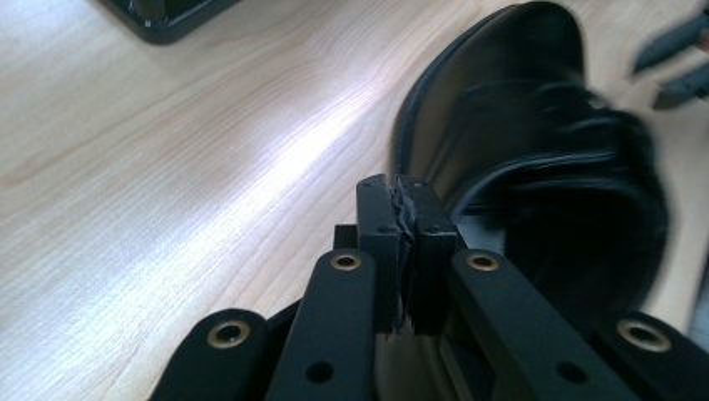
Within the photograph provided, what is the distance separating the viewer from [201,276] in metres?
0.170

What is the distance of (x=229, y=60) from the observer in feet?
0.682

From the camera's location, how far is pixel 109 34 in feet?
0.630

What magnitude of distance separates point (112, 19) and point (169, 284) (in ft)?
0.483

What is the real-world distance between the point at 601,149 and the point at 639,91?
27.8cm

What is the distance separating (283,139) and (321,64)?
0.193 ft

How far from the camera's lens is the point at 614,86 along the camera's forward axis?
30.7cm

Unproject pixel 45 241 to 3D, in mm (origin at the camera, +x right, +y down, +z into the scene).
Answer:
(-134, 18, 156)

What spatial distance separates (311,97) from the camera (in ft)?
0.709

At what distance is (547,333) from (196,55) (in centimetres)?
21.5

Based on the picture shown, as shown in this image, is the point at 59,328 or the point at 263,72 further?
the point at 263,72

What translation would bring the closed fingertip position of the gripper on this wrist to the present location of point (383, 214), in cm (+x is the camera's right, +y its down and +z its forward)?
(-0.3, 0.2, -2.2)

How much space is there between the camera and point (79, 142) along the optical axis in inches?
6.75

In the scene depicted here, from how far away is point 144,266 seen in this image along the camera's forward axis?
16.4 centimetres

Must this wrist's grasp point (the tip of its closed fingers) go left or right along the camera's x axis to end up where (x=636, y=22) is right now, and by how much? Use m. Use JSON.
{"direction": "right", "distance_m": 0.260}

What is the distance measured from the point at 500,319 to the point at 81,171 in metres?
0.190

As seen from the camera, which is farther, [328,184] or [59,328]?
[328,184]

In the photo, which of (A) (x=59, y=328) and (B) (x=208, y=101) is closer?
(A) (x=59, y=328)

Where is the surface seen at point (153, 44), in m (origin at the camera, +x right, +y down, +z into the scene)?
(-0.110, -0.085, 0.197)

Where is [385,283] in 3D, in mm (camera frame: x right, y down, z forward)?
(7, 19, 84)

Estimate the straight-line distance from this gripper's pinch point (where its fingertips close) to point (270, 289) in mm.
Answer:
93

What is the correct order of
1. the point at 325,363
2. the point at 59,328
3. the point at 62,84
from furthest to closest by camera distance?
the point at 62,84 → the point at 59,328 → the point at 325,363

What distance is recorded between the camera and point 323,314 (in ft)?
0.201

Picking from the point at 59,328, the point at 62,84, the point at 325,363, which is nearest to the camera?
the point at 325,363

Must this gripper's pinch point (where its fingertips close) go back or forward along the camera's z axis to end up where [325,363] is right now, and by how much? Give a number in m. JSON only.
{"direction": "back", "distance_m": 0.060}

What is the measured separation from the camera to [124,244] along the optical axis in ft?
0.540
